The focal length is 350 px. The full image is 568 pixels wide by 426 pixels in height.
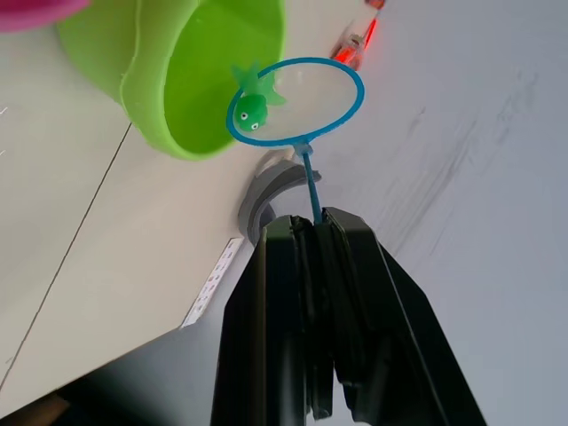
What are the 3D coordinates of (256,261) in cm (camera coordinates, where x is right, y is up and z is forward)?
(-0.6, -1.0, 7.0)

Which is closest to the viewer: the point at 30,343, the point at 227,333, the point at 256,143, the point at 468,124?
the point at 227,333

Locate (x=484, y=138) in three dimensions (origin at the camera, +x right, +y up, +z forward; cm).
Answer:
(33.9, 12.2, 58.3)

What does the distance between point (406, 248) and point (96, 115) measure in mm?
529

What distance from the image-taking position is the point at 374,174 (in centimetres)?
63.9

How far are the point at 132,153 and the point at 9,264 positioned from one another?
0.125 m

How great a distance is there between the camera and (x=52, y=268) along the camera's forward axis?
299mm

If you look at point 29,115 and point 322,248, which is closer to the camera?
point 322,248

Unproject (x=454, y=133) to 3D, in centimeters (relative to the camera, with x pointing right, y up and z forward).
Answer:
(29.6, 13.4, 59.8)

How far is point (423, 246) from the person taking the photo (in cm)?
60.9

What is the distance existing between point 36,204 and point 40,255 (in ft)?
0.177

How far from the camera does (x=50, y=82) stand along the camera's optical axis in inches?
8.17

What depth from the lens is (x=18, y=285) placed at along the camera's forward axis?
0.279 meters

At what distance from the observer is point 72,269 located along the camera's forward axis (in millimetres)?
320

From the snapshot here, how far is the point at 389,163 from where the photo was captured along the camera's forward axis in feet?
2.071

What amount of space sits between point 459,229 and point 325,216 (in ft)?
1.904

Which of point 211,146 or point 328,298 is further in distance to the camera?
point 211,146

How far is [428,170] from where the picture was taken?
2.003 ft

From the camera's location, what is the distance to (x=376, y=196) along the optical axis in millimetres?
637

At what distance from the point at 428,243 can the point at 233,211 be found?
34.2 centimetres

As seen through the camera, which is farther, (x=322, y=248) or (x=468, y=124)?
(x=468, y=124)

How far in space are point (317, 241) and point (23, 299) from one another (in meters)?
0.322

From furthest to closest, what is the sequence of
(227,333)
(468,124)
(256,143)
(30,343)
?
1. (468,124)
2. (30,343)
3. (256,143)
4. (227,333)
